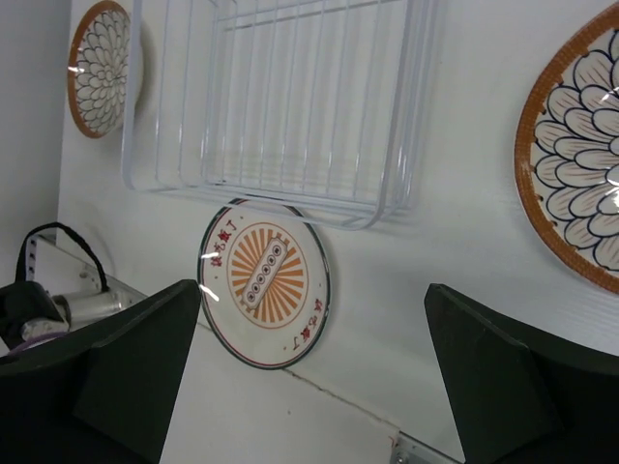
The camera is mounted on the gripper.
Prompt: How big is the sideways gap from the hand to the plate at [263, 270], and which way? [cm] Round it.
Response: Looks like 6 centimeters left.

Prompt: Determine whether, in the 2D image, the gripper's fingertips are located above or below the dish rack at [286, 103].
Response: In the 2D image, the gripper's fingertips are below the dish rack at [286, 103].

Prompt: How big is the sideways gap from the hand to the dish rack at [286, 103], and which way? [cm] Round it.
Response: Looks like 3 centimeters left.

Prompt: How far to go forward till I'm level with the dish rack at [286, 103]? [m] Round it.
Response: Looks like 0.31 meters.

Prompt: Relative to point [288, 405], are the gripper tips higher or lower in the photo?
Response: The gripper tips are higher in the photo.

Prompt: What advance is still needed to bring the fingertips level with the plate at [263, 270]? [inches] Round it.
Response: Roughly 7 inches.

